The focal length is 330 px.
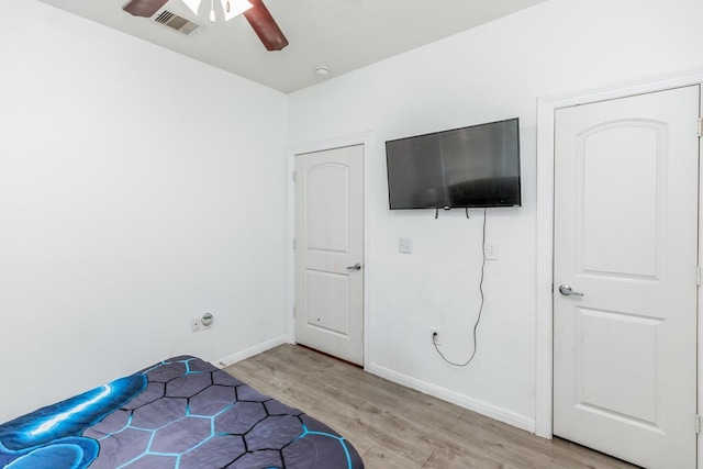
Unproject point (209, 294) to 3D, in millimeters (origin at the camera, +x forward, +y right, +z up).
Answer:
(2832, -1231, -523)

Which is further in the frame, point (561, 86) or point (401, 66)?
point (401, 66)

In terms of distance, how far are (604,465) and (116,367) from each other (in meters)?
3.10

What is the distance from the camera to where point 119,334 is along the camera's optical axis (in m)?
2.31

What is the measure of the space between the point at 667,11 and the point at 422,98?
1346 mm

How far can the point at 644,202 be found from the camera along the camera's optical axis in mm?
1715

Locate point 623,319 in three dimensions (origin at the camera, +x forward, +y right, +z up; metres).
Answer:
(1.81, 1.50, -0.47)

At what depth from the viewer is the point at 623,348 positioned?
1.80 m

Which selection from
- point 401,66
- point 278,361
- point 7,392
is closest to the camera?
point 7,392

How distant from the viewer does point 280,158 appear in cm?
338

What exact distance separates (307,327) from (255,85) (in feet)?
8.02

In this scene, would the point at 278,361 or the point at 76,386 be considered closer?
the point at 76,386

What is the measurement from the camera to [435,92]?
2.42 m

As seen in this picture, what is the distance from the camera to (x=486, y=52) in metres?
2.19

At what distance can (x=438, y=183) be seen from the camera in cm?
230

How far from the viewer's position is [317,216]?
10.6 feet

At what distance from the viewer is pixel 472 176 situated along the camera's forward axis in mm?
2137

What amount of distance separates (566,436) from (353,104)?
9.30 ft

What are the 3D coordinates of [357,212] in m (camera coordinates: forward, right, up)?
(2.93, 0.05, 0.20)

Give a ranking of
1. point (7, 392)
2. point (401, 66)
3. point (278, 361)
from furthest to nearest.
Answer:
point (278, 361) → point (401, 66) → point (7, 392)

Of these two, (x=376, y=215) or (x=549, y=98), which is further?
(x=376, y=215)

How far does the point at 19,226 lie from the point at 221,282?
136 centimetres

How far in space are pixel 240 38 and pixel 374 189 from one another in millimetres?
1498
